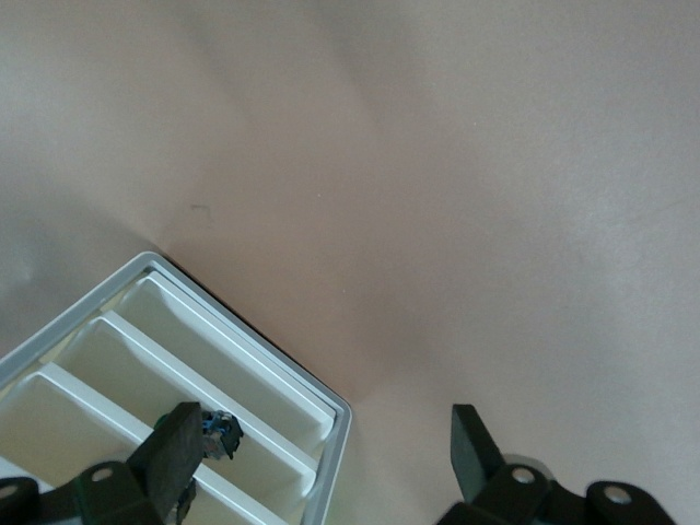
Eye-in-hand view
- The spot at (142, 254) closer than the spot at (500, 209)? Return JSON.
- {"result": false}
- The spot at (490, 430) closer than the dark blue button located at (222, 433)? Return JSON.
- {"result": false}
- The spot at (642, 359) closer than the spot at (36, 243)? Return JSON.
- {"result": true}
